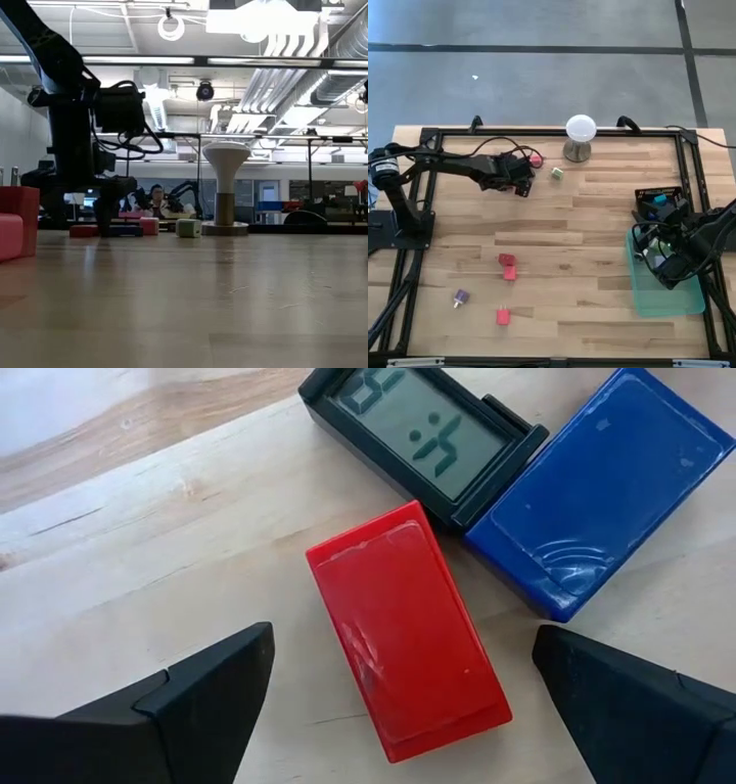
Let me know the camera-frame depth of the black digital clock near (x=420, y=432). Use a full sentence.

Seen from the camera, the black digital clock near (x=420, y=432) lies at a depth of 3.9 inches.

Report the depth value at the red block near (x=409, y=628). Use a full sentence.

In camera coordinates, the red block near (x=409, y=628) has a depth of 3.7 inches.

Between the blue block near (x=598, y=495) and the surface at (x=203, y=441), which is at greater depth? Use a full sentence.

Comparing the surface at (x=203, y=441) and the blue block near (x=598, y=495), the more distant object is the surface at (x=203, y=441).

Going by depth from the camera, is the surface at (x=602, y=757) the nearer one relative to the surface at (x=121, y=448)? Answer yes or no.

yes

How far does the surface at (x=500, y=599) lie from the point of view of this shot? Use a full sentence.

In camera coordinates, the surface at (x=500, y=599) has a depth of 4.2 inches.

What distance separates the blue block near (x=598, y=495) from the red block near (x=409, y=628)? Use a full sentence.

The segment joining the blue block near (x=598, y=495) and the red block near (x=409, y=628) has a length of 2.2 inches.

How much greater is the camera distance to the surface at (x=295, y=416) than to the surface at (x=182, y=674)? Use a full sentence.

From the viewpoint, the surface at (x=295, y=416) is farther than the surface at (x=182, y=674) by approximately 1.8 inches.

